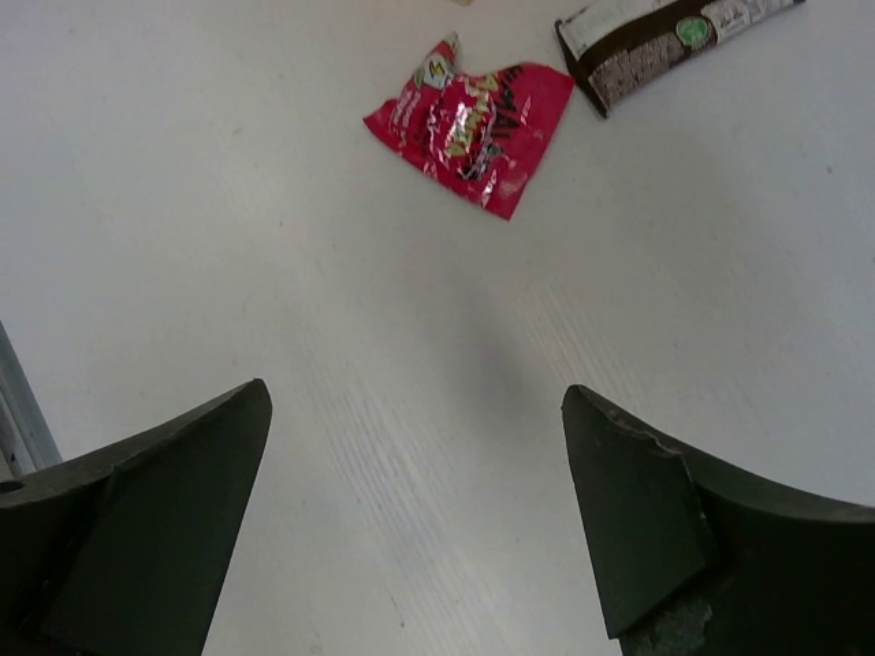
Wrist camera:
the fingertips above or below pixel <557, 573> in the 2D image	above
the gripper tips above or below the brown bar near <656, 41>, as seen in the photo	below
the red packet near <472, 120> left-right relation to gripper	right
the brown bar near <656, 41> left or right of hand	right
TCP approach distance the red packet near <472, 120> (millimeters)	198
